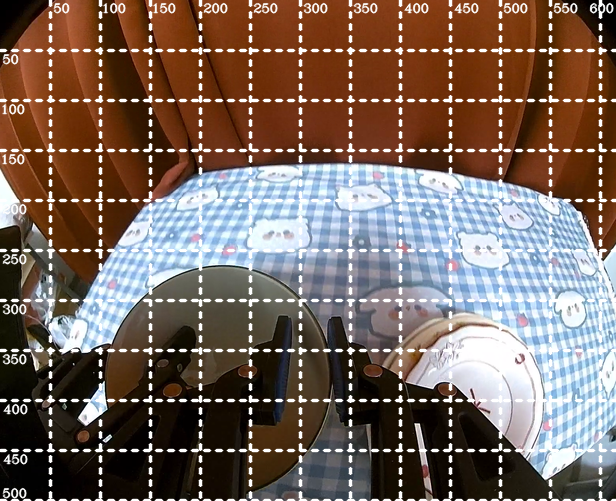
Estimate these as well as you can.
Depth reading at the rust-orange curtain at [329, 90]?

368mm

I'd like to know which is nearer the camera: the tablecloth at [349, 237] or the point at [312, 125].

The tablecloth at [349, 237]

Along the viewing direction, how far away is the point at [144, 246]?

394mm

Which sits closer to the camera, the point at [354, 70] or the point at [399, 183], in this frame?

The point at [354, 70]

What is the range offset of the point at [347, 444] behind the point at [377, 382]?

113mm

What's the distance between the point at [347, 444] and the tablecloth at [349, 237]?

275mm

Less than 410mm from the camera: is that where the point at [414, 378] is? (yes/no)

Yes

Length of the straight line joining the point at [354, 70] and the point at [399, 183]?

234mm

